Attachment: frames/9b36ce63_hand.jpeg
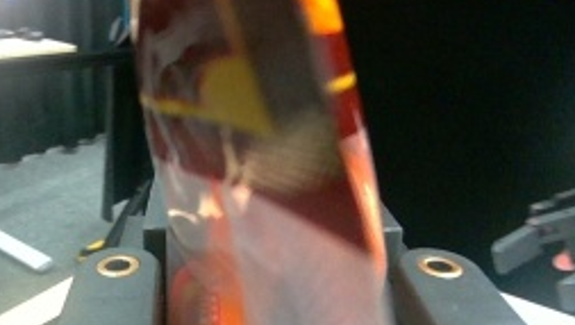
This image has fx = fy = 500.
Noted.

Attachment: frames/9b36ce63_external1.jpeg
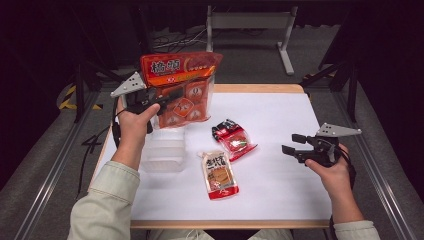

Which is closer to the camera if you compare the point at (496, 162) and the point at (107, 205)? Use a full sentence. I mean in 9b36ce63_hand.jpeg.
Of the point at (496, 162) and the point at (107, 205), the one in front from the camera's view is the point at (496, 162).
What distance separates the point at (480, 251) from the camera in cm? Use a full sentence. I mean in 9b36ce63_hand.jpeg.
Relative to the camera, the point at (480, 251) sits at a depth of 114.8 cm.
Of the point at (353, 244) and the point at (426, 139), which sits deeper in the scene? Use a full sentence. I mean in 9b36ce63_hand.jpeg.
Between the point at (353, 244) and the point at (426, 139), the greater distance from the camera belongs to the point at (426, 139).
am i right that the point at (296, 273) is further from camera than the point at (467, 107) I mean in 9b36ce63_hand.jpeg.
no
